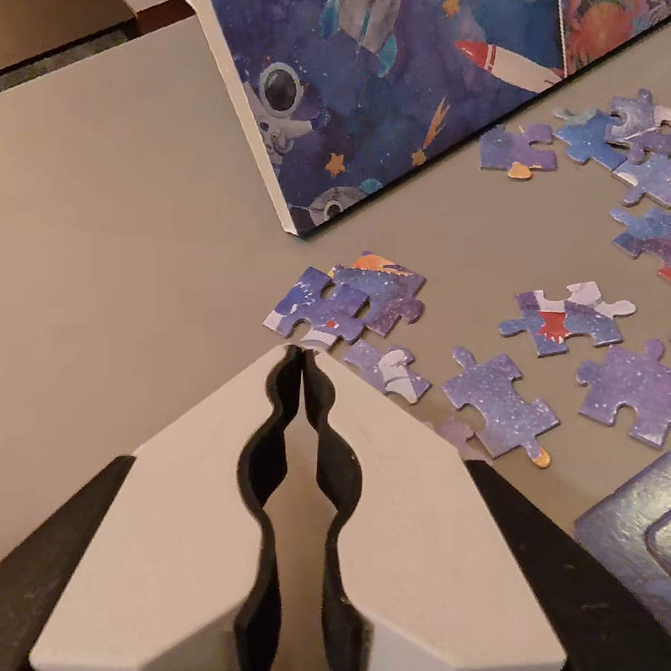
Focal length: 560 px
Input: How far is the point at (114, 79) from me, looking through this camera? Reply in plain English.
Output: The z-distance from the camera to the point at (114, 79) is 29.7 centimetres.
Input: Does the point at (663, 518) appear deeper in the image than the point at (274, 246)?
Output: No.
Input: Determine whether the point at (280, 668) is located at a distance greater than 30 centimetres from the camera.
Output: No.
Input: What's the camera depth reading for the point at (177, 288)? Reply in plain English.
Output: Relative to the camera, the point at (177, 288) sits at a depth of 22.3 centimetres.
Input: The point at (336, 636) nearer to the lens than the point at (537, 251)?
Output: Yes.
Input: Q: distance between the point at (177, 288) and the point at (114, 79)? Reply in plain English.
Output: The Euclidean distance from the point at (177, 288) to the point at (114, 79) measures 13.9 centimetres.
